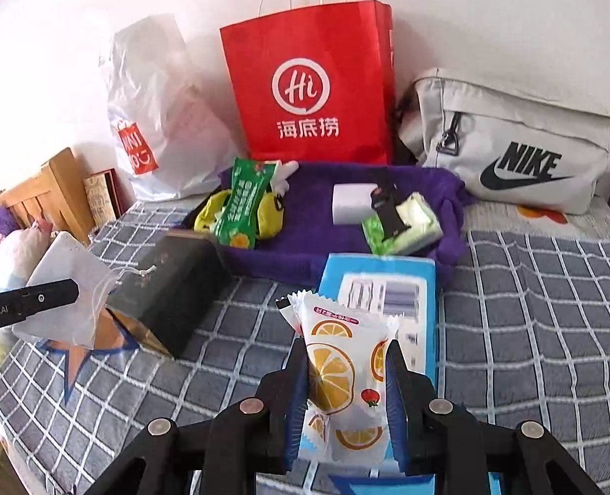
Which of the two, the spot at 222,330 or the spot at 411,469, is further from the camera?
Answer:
spot at 222,330
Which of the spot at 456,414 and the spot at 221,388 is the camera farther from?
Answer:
spot at 221,388
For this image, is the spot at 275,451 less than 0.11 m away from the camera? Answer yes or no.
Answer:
yes
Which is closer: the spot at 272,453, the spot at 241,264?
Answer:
spot at 272,453
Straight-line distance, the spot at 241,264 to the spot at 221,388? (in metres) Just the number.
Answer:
0.134
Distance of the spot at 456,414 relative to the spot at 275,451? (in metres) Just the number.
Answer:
0.047
